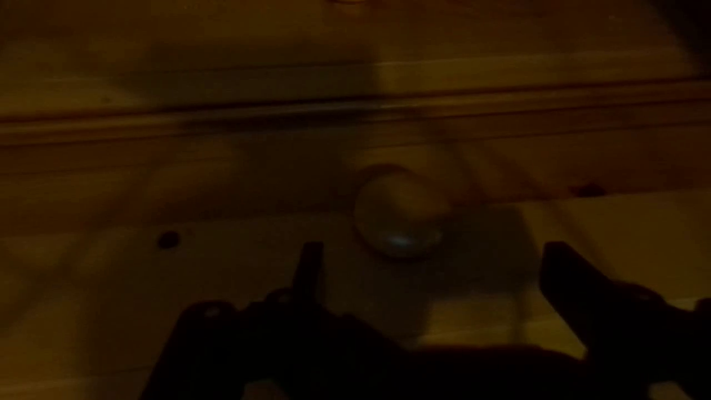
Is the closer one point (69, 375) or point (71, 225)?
point (69, 375)

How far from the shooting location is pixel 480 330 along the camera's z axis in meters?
0.170

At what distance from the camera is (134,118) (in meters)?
0.239

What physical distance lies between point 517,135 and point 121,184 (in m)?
0.218

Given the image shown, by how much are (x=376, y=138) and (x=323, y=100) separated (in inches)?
1.89

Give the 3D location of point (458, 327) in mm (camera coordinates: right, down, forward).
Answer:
(42, 53, 171)

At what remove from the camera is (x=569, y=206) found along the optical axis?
206mm

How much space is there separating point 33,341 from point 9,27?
244 millimetres

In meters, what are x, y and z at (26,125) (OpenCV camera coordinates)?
(-0.191, -0.044, 0.235)

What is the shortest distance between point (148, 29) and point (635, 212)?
0.325m

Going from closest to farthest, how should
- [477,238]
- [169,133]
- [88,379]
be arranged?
[88,379]
[477,238]
[169,133]

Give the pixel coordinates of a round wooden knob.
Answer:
(400,213)

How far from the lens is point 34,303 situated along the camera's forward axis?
0.573ft

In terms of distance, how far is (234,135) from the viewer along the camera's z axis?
0.762 feet

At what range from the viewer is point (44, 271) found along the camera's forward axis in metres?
0.183

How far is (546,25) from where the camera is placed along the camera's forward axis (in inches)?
11.92

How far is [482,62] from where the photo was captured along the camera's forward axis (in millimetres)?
276

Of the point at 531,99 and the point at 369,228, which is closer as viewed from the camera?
the point at 369,228
